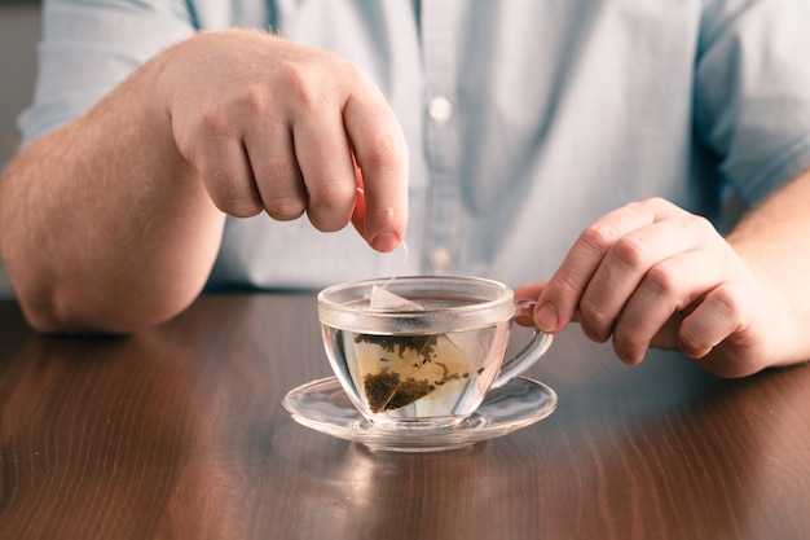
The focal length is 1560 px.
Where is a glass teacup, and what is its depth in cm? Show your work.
Location: (422, 346)
Opposite edges: (326, 348), (549, 343)
Span in the image = sqrt((549 - 326)^2 + (348 - 343)^2) = 223 px
Actual span ≈ 11.2 cm
Depth = focal length * actual span / span in the image = 1560 * 11.2 / 223 = 78.3 cm
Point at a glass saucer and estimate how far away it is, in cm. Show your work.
Location: (474, 429)
Opposite edges: (293, 416), (554, 408)
Span in the image = sqrt((554 - 293)^2 + (416 - 408)^2) = 261 px
Actual span ≈ 13.5 cm
Depth = focal length * actual span / span in the image = 1560 * 13.5 / 261 = 80.7 cm
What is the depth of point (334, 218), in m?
0.787
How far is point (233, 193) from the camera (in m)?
0.797
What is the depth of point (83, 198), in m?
1.053
